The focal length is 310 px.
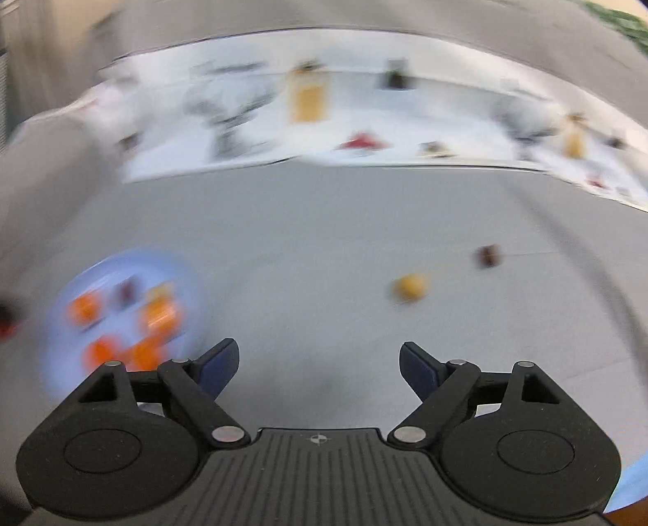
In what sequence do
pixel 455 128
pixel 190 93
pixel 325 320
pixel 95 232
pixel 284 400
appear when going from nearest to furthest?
pixel 284 400
pixel 325 320
pixel 95 232
pixel 190 93
pixel 455 128

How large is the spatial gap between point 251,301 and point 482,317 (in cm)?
26.3

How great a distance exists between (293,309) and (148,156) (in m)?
0.46

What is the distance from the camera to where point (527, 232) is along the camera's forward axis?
425 mm

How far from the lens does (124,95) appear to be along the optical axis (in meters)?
0.45

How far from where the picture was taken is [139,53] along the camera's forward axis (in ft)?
1.44

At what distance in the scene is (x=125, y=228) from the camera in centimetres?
40.1

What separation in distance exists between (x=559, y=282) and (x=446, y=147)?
348 mm

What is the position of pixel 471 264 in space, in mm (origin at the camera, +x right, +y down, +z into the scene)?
(197, 1, 377)

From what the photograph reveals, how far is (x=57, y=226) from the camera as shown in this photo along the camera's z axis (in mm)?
316

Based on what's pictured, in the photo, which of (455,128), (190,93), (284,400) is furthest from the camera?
(455,128)

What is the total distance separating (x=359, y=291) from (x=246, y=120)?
0.42 m

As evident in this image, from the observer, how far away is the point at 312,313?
320 millimetres

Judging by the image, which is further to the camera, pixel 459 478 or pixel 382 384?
pixel 382 384

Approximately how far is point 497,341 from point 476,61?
53.4cm

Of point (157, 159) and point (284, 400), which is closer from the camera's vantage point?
point (284, 400)

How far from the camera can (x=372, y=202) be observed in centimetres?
45.6

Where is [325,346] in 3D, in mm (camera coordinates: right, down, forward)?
(1, 81, 294)

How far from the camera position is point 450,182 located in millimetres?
502

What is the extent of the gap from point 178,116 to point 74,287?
1.268 feet

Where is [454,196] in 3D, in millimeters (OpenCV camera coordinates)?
(217, -112, 475)

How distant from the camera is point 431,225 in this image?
42.5 cm

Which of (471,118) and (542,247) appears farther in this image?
(471,118)
